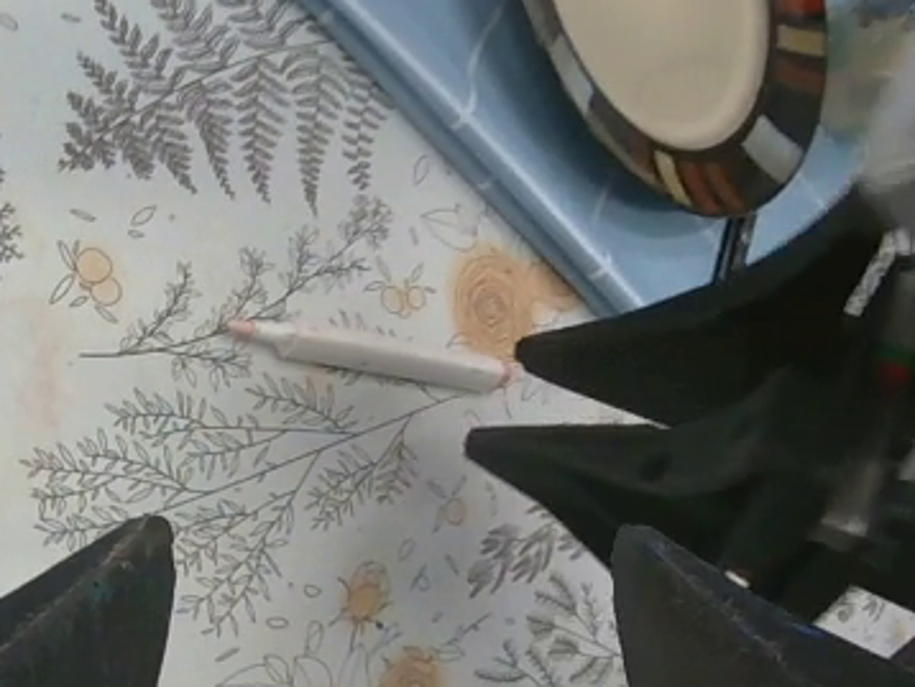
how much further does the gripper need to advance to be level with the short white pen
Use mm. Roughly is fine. Approximately 140 mm
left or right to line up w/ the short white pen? Left
